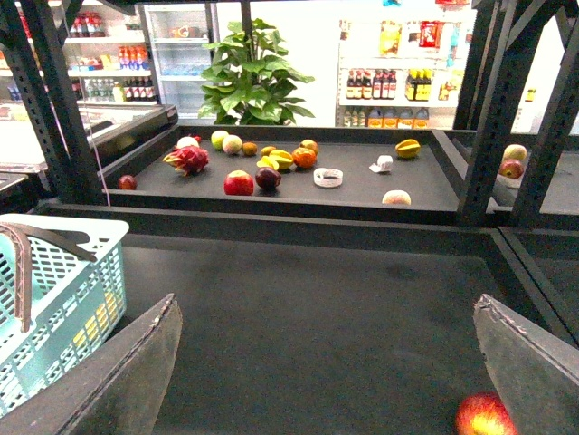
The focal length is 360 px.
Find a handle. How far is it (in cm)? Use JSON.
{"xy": [16, 233], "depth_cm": 42.6}
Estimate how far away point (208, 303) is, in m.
0.722
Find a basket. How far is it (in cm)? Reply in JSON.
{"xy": [73, 305], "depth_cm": 52.5}
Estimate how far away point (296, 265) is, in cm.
81.9
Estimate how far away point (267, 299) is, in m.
0.726
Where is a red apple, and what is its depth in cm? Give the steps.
Pixel: (238, 183)
Endpoints: (224, 183), (252, 183)
Size in the image = 252 - 224 = 28 px
True size ≈ 8.6 cm
Depth = focal length * true size / size in the image = 360 * 8.6 / 28 = 110.6 cm
